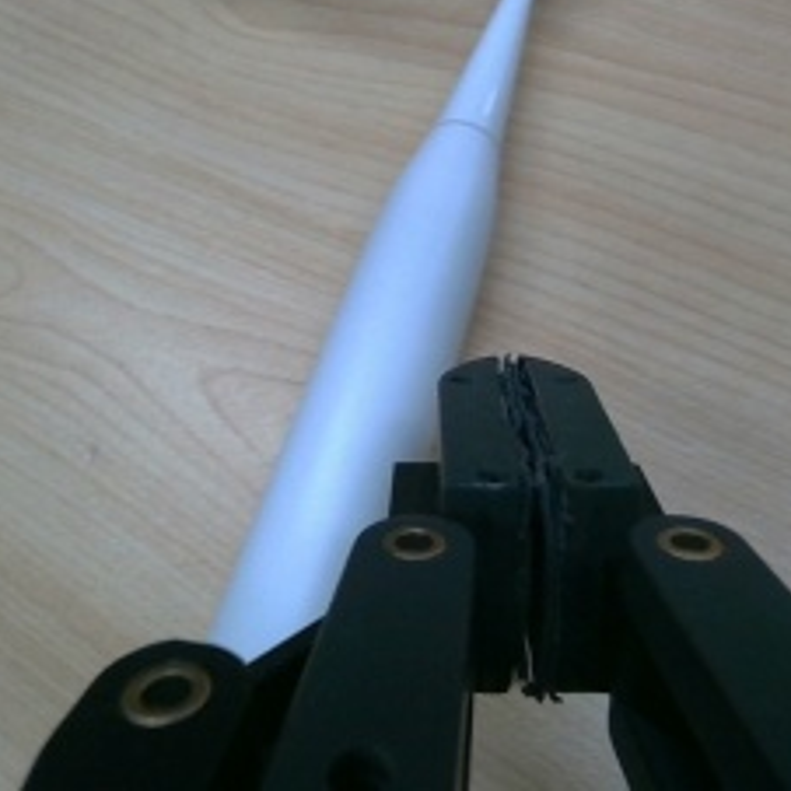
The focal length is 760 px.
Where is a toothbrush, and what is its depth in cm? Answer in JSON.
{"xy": [404, 302], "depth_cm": 14.4}
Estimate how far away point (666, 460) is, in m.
0.144
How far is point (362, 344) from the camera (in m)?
0.141
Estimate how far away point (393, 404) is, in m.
0.137
